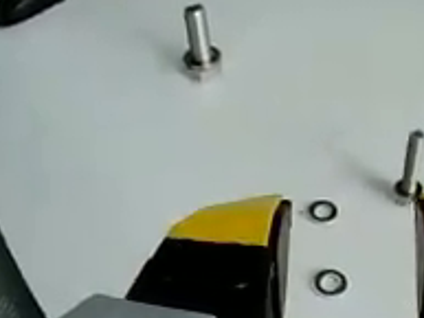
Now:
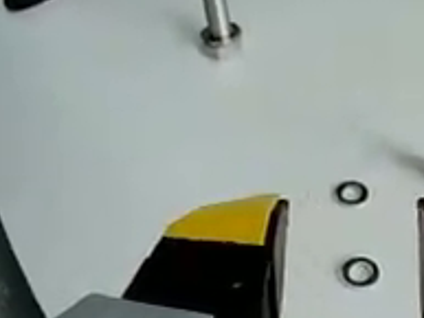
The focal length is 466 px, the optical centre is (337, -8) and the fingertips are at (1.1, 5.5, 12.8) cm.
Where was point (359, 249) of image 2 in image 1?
[330, 262]
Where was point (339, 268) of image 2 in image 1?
[312, 279]
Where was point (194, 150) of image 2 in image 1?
[180, 168]
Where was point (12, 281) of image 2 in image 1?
[11, 287]
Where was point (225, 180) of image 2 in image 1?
[212, 191]
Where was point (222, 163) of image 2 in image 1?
[206, 180]
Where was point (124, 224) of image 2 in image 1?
[117, 236]
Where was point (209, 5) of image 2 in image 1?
[192, 32]
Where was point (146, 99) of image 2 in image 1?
[133, 120]
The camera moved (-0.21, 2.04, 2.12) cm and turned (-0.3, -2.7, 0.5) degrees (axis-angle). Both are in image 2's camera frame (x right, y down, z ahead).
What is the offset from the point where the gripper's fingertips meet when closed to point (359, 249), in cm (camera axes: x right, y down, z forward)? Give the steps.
Match in image 1: (330, 262)
Lens distortion: too large to triangulate
Depth by eye ≈ 20.7 cm
Right of the camera ≈ 1.1 cm
Down from the camera ≈ 12.9 cm
From the fingertips = (right, down, depth) - fingertips = (1.1, 12.9, 20.7) - (1.1, 5.5, 12.8) = (0.0, 7.4, 7.9) cm
Between the fingers? no
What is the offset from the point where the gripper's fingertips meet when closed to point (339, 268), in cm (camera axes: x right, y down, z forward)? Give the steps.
Match in image 1: (312, 279)
Lens distortion: too large to triangulate
Depth by eye ≈ 19.7 cm
Right of the camera ≈ 0.1 cm
Down from the camera ≈ 13.4 cm
From the fingertips = (right, down, depth) - fingertips = (0.1, 13.4, 19.7) - (1.1, 5.5, 12.8) = (-1.0, 7.9, 6.9) cm
Between the fingers? no
